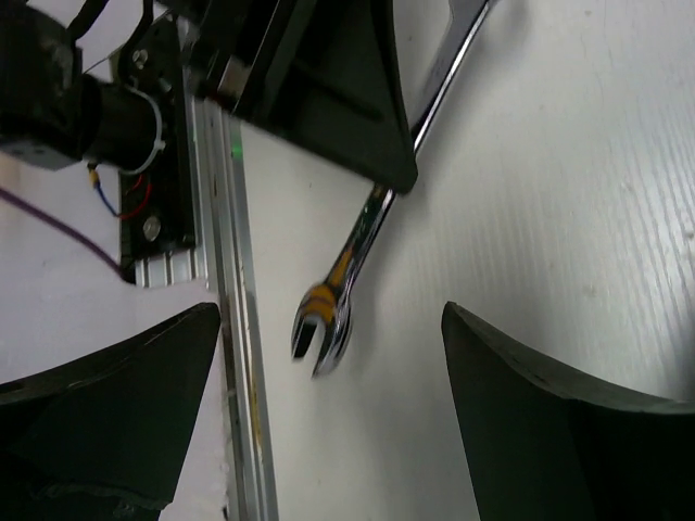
- Of the wrench at x=348, y=270 and pixel x=257, y=190, which has the smaller depth?
- The wrench at x=348, y=270, I think.
- Along the viewing direction, how far away is pixel x=173, y=268 in m?
- Estimated at 0.341 meters.
- How far is the aluminium rail at x=224, y=270 from where the picture was taken in m?
- 0.317 meters, roughly.
